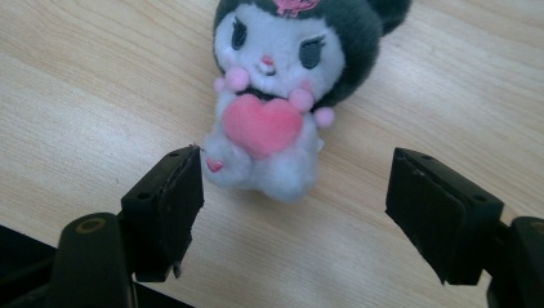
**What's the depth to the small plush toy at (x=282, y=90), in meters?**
0.114 m.

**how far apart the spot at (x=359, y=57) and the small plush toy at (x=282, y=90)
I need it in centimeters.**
3.3 cm.

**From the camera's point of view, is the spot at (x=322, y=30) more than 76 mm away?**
Yes.

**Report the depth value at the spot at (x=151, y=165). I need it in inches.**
6.3 in.

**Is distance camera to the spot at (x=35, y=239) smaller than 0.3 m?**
Yes.

